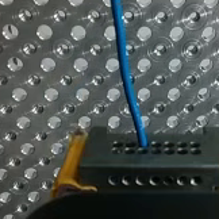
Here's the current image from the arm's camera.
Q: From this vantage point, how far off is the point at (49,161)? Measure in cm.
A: 32.3 cm.
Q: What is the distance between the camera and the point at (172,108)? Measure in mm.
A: 302 mm.
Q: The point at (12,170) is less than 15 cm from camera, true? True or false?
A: False.
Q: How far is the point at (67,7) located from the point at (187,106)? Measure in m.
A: 0.109 m.
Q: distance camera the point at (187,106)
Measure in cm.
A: 30.1 cm.
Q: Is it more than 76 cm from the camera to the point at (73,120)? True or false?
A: False.
